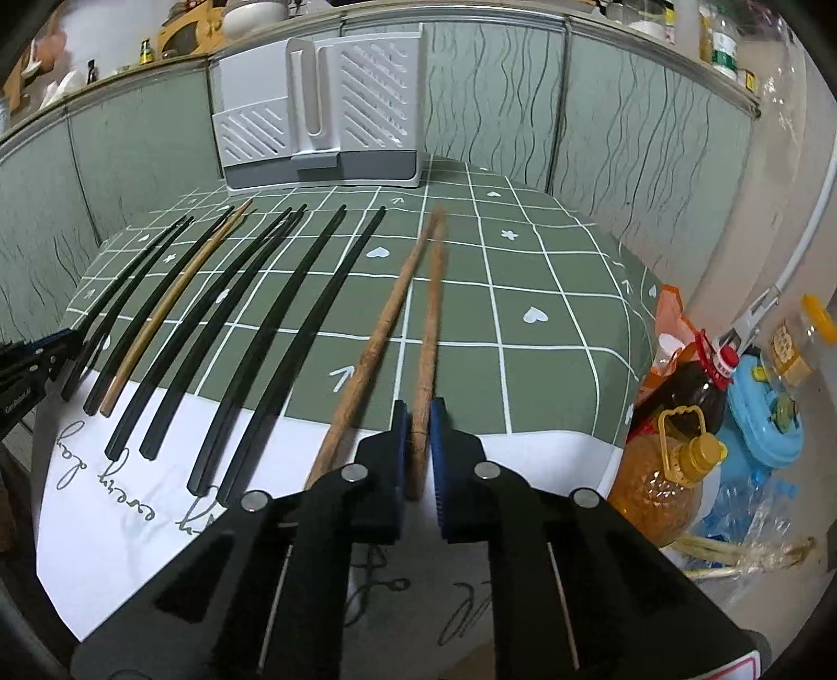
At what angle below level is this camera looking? around 46°
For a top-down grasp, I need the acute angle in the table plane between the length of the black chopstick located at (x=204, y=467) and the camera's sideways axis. around 76°
